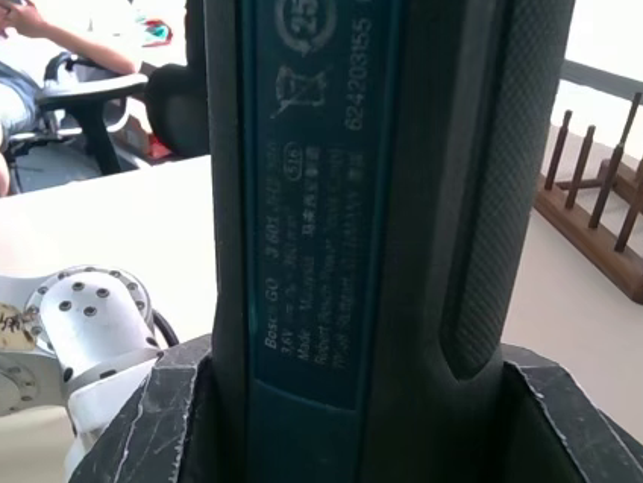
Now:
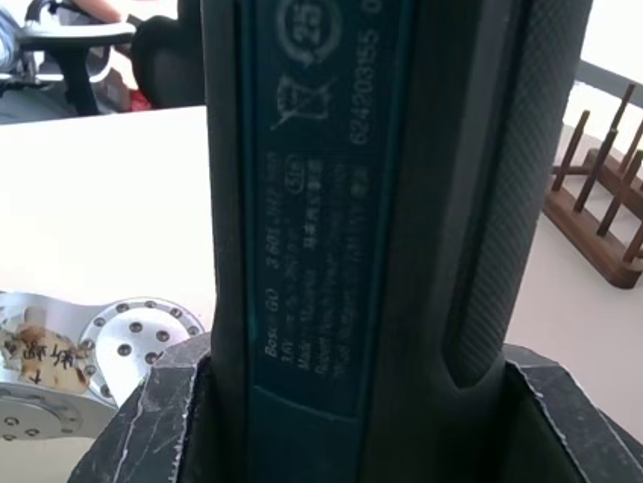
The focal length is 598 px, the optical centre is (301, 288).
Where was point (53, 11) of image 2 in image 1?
[70, 68]
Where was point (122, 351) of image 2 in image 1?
hidden
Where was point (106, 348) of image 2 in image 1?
hidden
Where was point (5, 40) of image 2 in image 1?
[26, 101]
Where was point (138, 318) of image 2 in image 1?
hidden
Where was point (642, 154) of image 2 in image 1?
out of view
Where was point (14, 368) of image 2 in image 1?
moved
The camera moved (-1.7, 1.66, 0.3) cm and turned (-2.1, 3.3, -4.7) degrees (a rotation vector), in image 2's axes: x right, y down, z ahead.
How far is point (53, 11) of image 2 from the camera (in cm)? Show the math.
Match in image 1: (70, 68)
Lens distortion: small
Corrected for the turn = (70, 68) rotated by (2.1, -3.3, 4.7) degrees = (46, 17)
Disparity in x = 46 - 53 = -7 px, too small to triangulate
Estimated depth: about 142.8 cm
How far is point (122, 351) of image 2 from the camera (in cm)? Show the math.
Match in image 1: hidden, so can't triangulate
Estimated depth: about 24.2 cm
